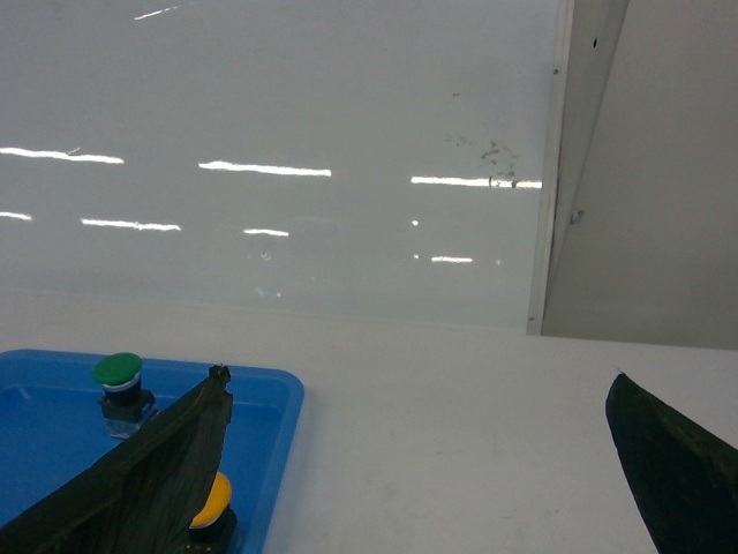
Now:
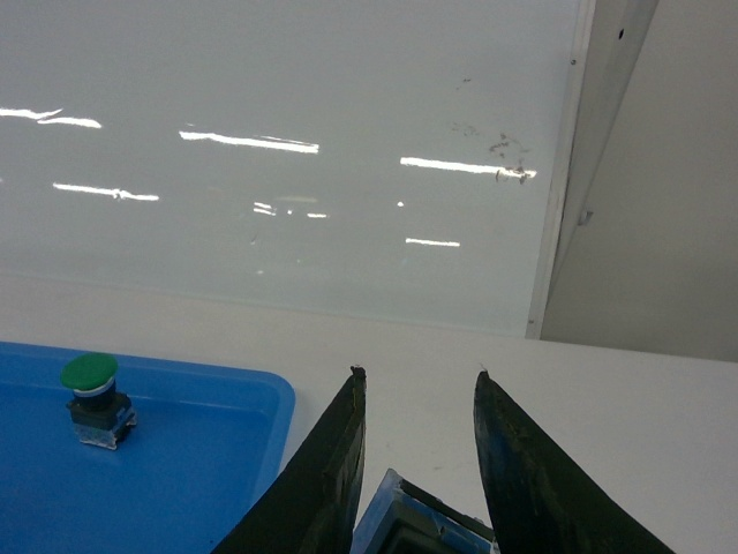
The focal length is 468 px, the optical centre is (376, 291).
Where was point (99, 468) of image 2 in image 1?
hidden
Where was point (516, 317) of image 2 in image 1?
[516, 315]
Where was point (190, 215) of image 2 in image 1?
[206, 231]
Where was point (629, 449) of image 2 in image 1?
hidden
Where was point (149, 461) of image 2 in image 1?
hidden
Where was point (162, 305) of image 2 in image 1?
[182, 315]
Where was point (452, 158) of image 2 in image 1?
[446, 167]
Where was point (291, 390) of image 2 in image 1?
[300, 386]
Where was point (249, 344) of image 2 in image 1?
[263, 348]
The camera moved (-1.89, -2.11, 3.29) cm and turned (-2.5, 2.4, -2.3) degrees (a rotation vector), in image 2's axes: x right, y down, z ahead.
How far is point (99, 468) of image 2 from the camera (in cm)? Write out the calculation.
In image 1: hidden, so can't triangulate
Depth by eye ≈ 36.7 cm
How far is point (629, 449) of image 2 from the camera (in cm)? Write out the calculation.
In image 1: hidden, so can't triangulate
Depth by eye ≈ 45.3 cm
